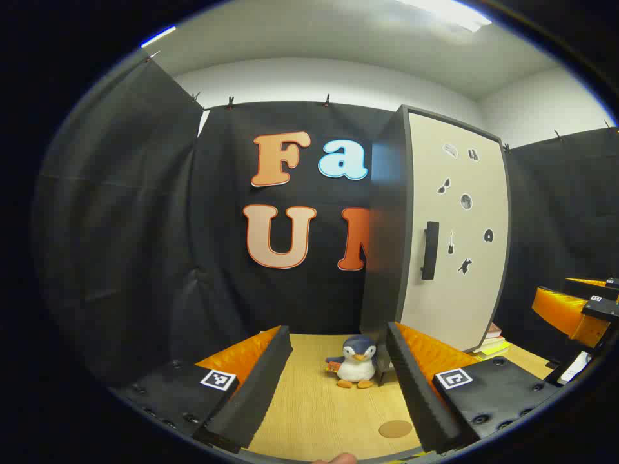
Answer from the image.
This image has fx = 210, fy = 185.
Input: Can you tell how far the surface at (451, 145) is from the camera? A rough figure will do. Don't use digits.
Output: Forty centimetres.
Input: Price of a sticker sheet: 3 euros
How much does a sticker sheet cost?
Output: A sticker sheet costs 3 euros.
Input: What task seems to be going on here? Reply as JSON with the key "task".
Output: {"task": "possibly moving a gripper towards a plush toy or a cabinet, though the exact goal is unclear"}
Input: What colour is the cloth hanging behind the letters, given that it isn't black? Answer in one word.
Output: Black
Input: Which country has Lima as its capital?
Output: Peru
Input: Does the penguin toy at (355, 362) lie farther from the camera than the seemingly closed cabinet door at (456, 238)?
Output: Yes.
Input: The surface at (438, 368) — depth? A rough figure will do. Don't use digits.
Output: Seven centimetres.
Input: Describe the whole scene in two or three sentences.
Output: A wide-angle view shows a gripper with black and orange jaws over a light wooden surface, with a plush penguin sitting ahead of it. To the right stands a dark cabinet with a pale door covered in small stickers. Black cloth hangs behind, with large colourful letters on it.
Input: I'd like to know the distance between the seemingly closed cabinet door at (456, 238) and the surface at (403, 342). A rough figure will do. Don't use digits.
Output: Forty-two centimetres.
